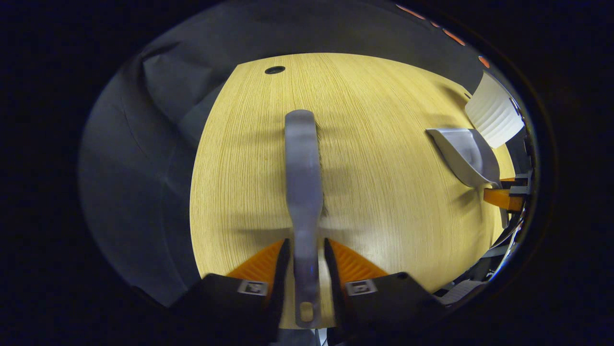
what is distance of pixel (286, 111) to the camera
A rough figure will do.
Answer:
Roughly 22 centimeters.
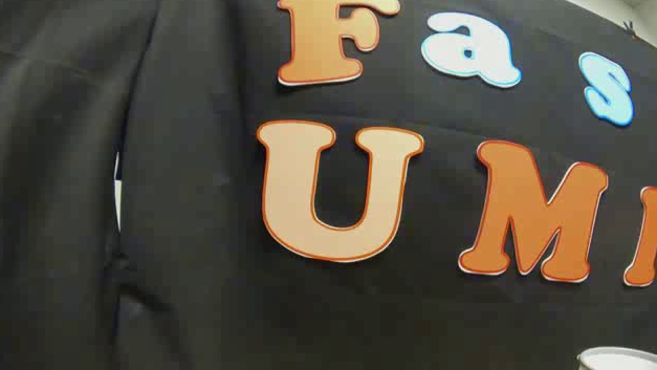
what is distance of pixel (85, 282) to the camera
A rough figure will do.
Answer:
Roughly 42 centimeters.
